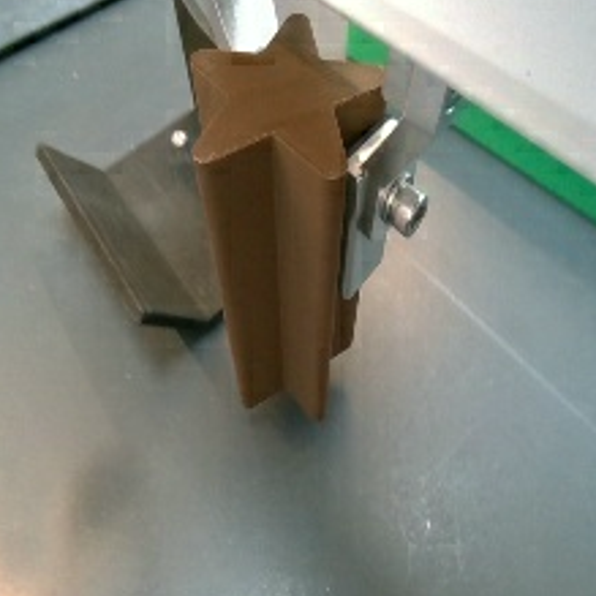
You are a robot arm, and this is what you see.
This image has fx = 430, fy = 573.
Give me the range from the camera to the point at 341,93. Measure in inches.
The camera is 4.3 in from the point at 341,93.

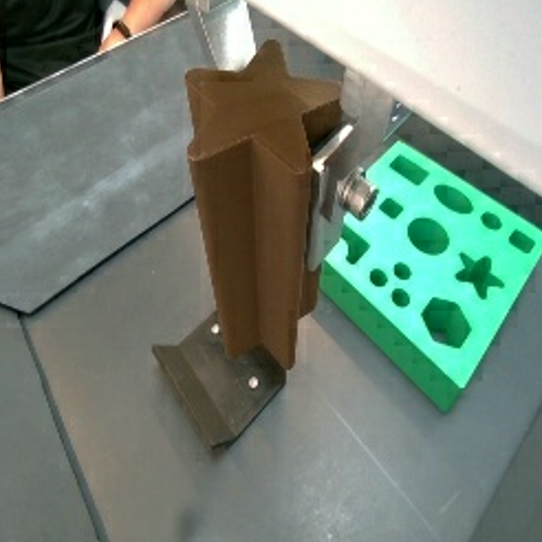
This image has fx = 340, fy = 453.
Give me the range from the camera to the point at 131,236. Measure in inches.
The camera is 20.8 in from the point at 131,236.

